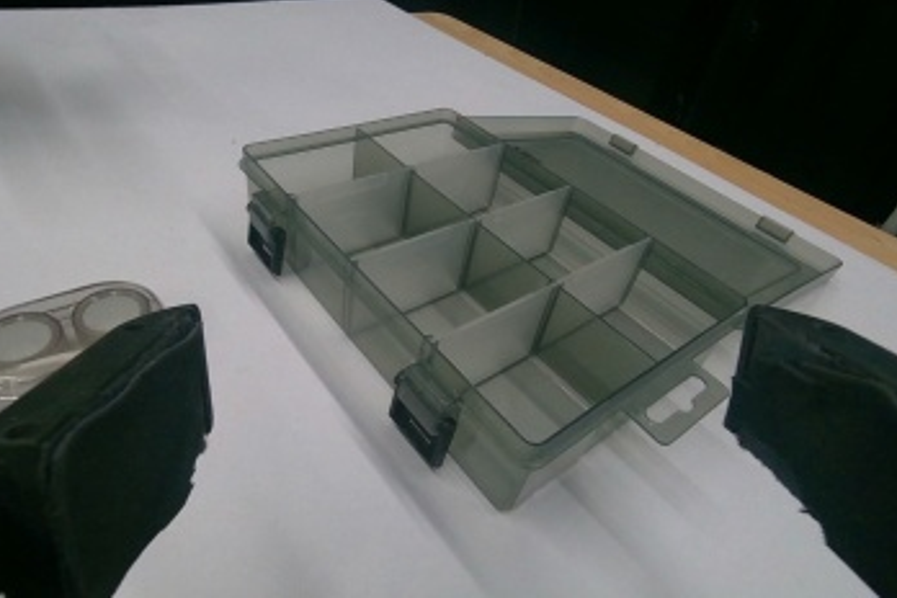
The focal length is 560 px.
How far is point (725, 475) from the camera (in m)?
0.214
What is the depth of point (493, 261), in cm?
24.5
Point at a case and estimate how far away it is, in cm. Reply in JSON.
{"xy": [529, 269], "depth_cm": 23.1}
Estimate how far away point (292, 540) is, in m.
0.172
